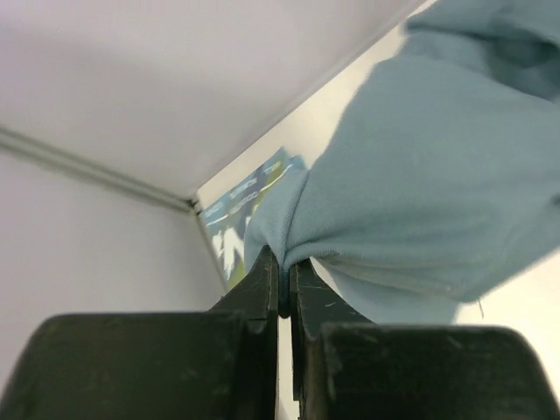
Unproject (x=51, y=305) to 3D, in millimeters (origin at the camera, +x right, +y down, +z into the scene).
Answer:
(-292, 119, 423)

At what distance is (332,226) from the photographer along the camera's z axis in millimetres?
135

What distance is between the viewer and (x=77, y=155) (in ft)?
2.007

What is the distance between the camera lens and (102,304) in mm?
486

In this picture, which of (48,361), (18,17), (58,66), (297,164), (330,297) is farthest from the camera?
(297,164)

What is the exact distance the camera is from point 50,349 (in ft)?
0.106

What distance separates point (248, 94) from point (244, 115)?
1.91 inches

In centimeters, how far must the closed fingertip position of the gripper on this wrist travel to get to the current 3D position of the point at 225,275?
54.7

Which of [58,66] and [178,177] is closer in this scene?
[58,66]

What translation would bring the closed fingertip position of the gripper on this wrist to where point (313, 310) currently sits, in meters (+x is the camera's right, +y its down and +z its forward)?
(0.006, 0.004, -0.070)

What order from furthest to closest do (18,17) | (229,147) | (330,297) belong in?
1. (229,147)
2. (18,17)
3. (330,297)

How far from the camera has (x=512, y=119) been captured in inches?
6.89

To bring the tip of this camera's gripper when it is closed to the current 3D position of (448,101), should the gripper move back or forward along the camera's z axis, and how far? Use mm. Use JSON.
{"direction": "forward", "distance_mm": 28}

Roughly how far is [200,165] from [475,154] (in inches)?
26.59

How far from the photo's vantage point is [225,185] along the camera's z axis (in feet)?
2.573

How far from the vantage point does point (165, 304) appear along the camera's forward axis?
59.0cm

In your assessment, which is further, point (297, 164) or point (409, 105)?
point (297, 164)

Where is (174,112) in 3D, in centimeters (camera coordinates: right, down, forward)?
(-20.5, -18.3, 63.6)

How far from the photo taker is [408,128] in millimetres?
172

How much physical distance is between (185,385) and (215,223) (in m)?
0.707

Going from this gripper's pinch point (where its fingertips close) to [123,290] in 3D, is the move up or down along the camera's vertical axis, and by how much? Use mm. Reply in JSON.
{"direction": "down", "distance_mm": 107}

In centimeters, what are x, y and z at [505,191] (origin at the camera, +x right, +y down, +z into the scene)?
(11.2, -1.0, 17.1)

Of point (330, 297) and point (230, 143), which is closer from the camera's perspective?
point (330, 297)

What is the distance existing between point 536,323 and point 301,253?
19.11 inches

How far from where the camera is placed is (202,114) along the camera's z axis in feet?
2.189

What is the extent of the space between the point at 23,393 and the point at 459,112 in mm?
197

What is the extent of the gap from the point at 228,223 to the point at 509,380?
696mm
